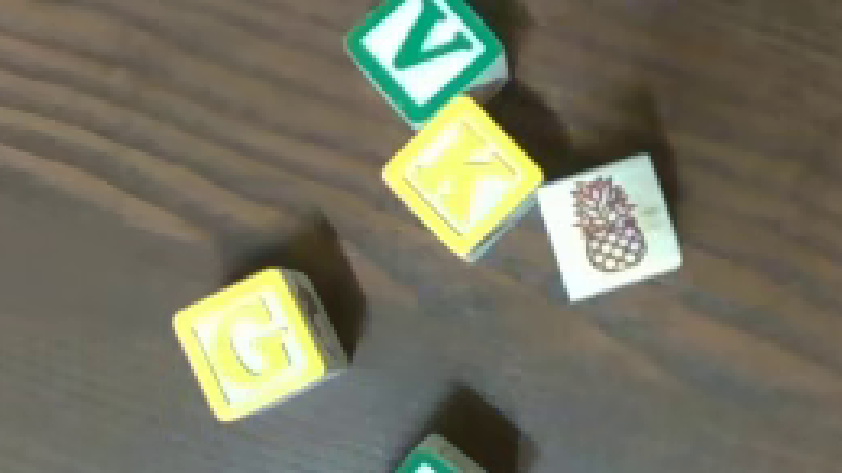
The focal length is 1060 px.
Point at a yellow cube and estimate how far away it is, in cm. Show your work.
Location: (461, 173)
Opposite edges: (418, 132), (510, 223)
Apparent size = sqrt((510 - 418)^2 + (223 - 132)^2) = 129 px
Actual size: about 3.3 cm
Depth = focal length * actual size / apparent size = 1060 * 3.3 / 129 = 27.1 cm
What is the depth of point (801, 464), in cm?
29.4
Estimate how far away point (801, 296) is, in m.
0.295
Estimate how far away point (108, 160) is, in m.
0.293
